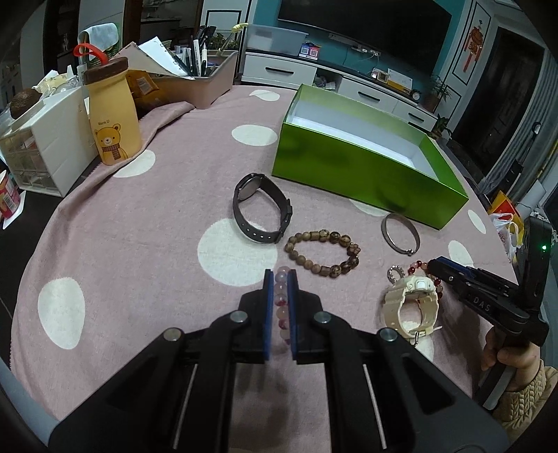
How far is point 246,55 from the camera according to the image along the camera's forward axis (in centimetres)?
134.3

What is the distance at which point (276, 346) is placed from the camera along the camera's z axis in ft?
0.467

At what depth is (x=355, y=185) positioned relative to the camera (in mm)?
245

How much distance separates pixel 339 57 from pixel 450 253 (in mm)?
2140

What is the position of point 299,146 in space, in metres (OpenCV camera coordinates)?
(0.023, -0.081, 0.222)

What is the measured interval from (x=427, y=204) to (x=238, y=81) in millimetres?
1920

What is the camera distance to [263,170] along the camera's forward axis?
0.870 feet

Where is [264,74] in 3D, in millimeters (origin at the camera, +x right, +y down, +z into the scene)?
(-120, -1223, 1487)

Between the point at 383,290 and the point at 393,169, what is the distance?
13.4cm

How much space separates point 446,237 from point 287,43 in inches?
71.14

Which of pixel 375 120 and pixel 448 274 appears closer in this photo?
pixel 448 274

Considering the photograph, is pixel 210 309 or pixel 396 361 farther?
pixel 210 309

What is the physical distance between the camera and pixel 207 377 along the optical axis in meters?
0.048

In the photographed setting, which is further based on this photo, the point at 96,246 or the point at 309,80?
the point at 309,80

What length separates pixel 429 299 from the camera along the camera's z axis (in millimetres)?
167

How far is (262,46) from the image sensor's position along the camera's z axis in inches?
51.62

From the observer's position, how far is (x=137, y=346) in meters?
0.114
